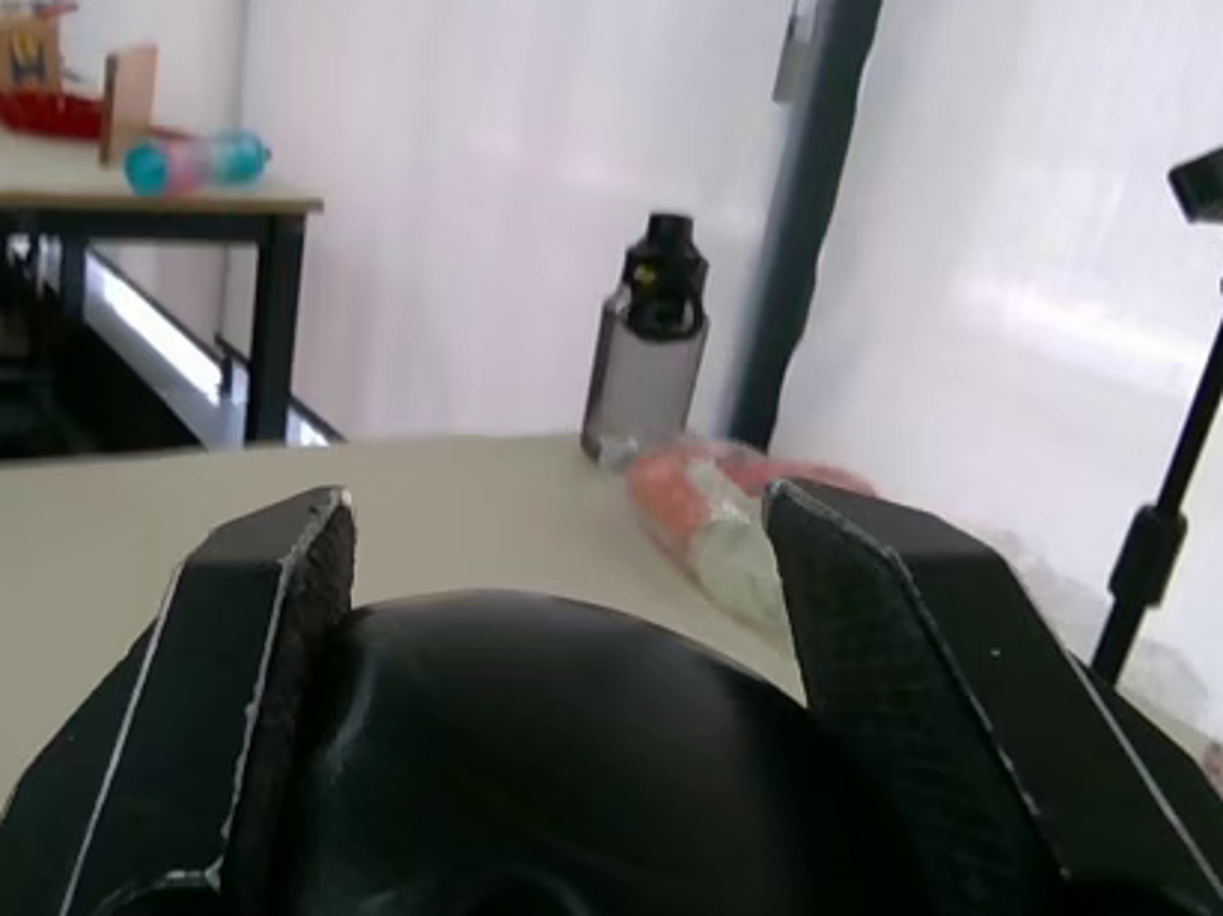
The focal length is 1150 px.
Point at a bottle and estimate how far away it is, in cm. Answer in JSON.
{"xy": [656, 325], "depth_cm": 93.3}
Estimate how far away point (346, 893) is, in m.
0.063
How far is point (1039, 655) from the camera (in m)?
0.067
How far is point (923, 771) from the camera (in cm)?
6.8
